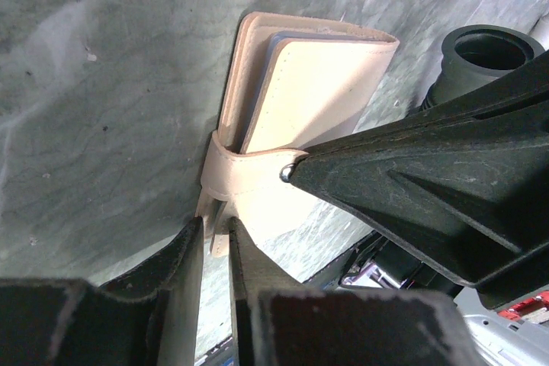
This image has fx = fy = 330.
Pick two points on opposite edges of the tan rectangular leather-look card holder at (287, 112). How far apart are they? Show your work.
Actual span: about 10.5 cm
Edges: (266, 238), (322, 19)
Span in the image = sqrt((322 - 266)^2 + (238 - 19)^2) = 226 px
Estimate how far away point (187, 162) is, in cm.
12.6
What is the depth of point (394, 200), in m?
0.125
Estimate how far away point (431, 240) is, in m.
0.128
